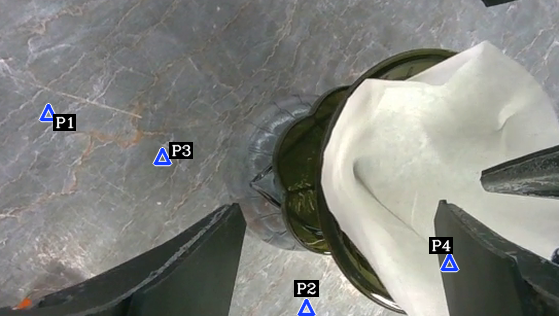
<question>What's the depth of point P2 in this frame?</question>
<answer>13.3 inches</answer>
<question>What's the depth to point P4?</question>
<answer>5.0 inches</answer>
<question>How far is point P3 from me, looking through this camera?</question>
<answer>12.1 inches</answer>
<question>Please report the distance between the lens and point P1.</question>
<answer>11.4 inches</answer>
